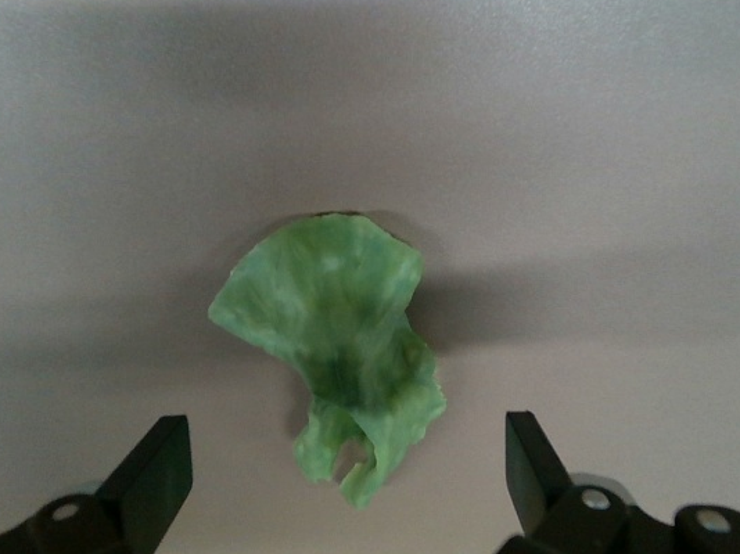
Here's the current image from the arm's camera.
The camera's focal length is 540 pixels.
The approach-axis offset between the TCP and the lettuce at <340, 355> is 24mm.
